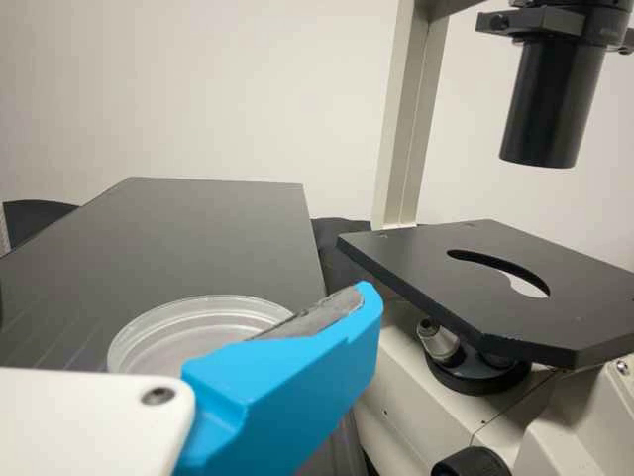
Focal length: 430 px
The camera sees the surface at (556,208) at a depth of 111 cm.
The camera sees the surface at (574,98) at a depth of 26 cm.
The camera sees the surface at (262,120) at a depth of 107 cm.
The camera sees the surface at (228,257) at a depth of 37 cm.
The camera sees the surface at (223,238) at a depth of 42 cm.
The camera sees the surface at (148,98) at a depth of 104 cm.
